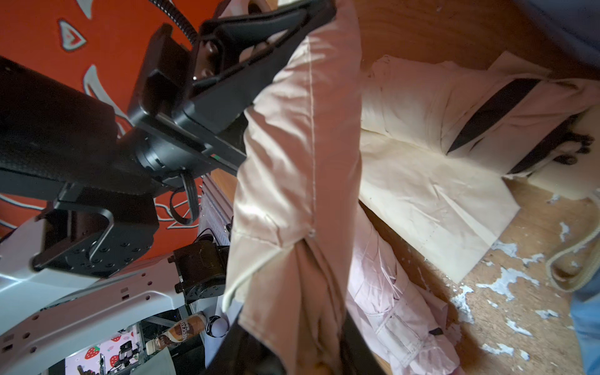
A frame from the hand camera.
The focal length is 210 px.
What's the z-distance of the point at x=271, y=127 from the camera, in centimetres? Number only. 8.7
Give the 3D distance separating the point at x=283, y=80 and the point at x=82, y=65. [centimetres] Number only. 51.9
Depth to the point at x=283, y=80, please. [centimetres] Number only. 9.4
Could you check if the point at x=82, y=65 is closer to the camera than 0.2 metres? no
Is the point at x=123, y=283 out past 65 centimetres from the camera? no
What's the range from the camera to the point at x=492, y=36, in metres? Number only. 0.161
